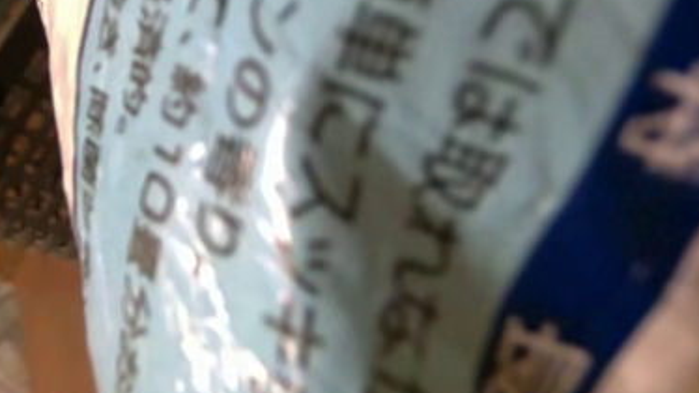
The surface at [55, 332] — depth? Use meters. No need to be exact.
About 0.73 meters

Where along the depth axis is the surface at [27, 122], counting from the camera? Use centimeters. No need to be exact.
About 46 centimeters

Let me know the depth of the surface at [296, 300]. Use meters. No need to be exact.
About 0.06 meters

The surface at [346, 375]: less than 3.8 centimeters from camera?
No

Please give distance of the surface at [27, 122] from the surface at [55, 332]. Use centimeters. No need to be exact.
About 37 centimeters

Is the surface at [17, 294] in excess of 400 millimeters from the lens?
Yes

